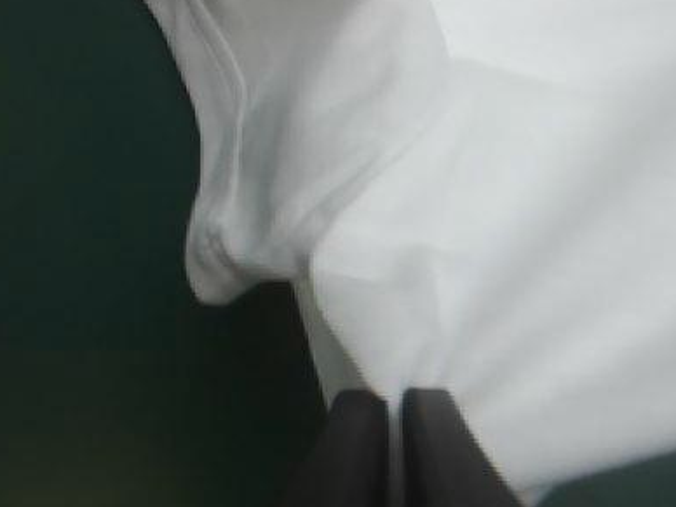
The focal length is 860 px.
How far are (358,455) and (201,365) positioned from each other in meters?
0.146

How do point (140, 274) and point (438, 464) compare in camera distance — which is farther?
point (140, 274)

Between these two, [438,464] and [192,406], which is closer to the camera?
[438,464]

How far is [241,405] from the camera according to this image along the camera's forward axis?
236 millimetres

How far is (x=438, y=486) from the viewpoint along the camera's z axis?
0.089m

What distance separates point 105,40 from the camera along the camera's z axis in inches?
9.67

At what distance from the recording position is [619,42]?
0.222m

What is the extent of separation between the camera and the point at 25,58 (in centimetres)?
25.0

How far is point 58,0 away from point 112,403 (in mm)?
113

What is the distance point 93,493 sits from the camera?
0.780 feet

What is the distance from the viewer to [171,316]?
0.239m

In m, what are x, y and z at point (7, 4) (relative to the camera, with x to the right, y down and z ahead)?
(-0.092, -0.070, 0.248)

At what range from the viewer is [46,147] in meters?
0.248

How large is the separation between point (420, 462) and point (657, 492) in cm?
15.3

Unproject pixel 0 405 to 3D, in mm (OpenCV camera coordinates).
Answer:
(-90, 41, 241)

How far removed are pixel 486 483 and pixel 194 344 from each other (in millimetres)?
157

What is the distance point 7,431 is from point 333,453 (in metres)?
0.170

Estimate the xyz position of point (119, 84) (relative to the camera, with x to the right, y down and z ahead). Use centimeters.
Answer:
(-6.1, -4.7, 24.5)

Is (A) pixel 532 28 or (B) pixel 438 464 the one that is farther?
(A) pixel 532 28

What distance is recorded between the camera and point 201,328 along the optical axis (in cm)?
23.7

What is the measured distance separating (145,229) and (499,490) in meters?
0.170
